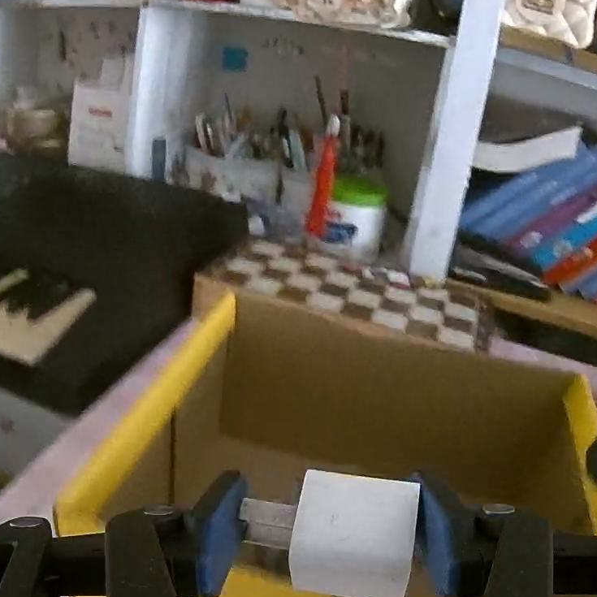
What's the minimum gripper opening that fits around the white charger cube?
2.5 cm
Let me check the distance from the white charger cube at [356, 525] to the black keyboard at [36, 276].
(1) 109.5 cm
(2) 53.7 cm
(2)
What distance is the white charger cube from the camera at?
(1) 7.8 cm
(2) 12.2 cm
(2)
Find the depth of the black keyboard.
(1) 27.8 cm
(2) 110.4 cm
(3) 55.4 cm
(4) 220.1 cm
(3)
